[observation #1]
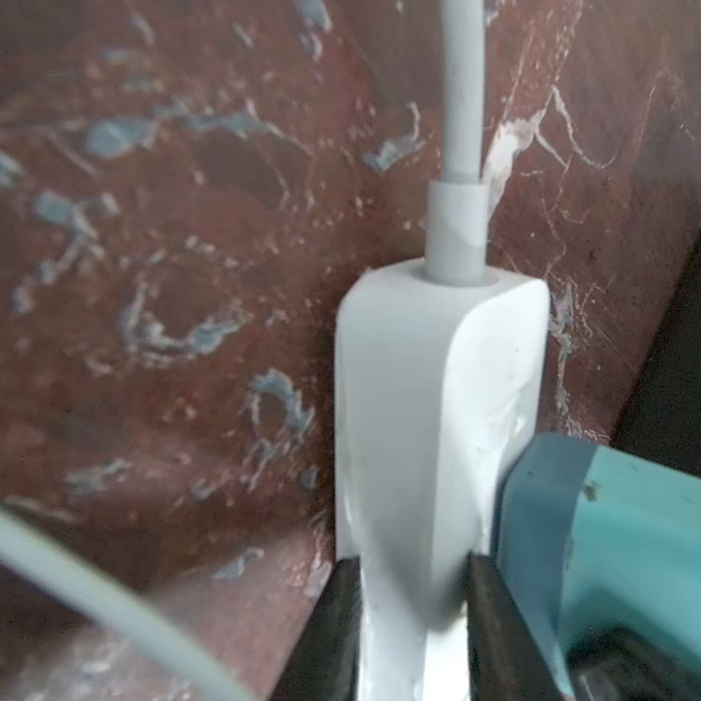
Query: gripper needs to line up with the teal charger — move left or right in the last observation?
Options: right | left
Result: right
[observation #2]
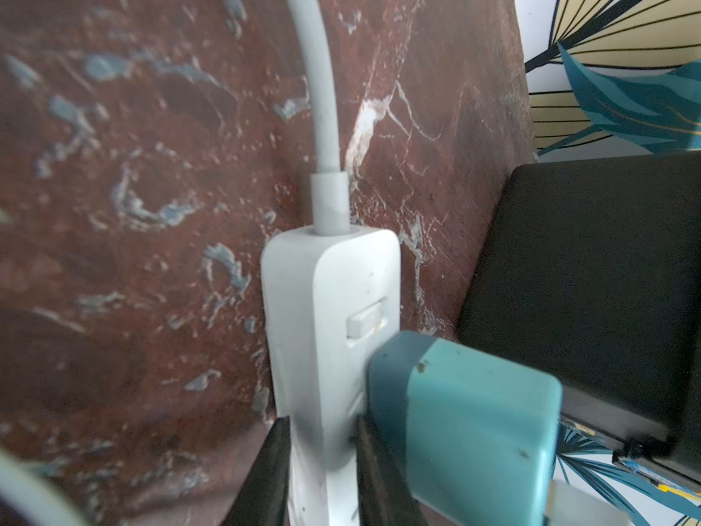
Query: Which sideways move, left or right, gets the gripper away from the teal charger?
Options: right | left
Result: left
